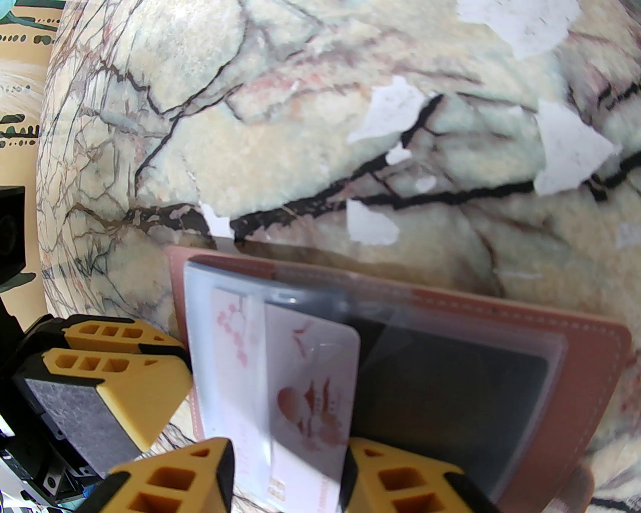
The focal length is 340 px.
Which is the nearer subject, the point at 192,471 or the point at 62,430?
the point at 192,471

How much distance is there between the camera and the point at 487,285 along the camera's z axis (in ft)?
0.219

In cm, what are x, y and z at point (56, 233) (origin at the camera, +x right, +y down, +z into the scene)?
(-26.4, -2.9, 30.9)

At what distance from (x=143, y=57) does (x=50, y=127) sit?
0.282 m

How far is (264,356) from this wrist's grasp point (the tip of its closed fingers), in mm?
24

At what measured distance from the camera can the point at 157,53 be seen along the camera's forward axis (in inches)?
5.36

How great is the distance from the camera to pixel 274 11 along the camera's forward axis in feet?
0.296

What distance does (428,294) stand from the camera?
0.073m

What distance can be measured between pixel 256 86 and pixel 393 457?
117mm

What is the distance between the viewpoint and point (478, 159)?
6.4cm

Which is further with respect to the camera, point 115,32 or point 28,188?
point 28,188

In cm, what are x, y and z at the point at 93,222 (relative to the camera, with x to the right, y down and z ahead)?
(-14.2, -2.7, 21.2)

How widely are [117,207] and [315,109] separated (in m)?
0.143

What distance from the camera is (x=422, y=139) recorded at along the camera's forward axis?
0.234 ft

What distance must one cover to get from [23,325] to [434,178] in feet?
2.243

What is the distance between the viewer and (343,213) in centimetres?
8.8

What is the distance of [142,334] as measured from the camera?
140mm

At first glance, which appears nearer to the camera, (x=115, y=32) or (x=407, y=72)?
(x=407, y=72)

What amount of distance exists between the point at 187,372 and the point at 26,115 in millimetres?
597

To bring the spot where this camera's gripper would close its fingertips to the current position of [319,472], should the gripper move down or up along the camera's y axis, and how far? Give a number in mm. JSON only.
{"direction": "down", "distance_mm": 18}

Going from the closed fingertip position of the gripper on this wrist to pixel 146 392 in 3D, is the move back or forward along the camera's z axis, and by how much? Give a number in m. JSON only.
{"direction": "forward", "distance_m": 0.021}

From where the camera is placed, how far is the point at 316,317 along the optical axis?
87 millimetres

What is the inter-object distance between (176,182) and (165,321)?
0.228 ft

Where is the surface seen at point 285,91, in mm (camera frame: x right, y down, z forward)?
(-1, -51, 94)

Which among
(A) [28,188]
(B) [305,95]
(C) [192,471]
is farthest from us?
(A) [28,188]

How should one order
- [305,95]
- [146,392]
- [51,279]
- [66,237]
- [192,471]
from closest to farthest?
1. [192,471]
2. [305,95]
3. [146,392]
4. [66,237]
5. [51,279]

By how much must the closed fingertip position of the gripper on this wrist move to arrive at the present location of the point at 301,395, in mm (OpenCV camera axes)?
(1, -10, 1)
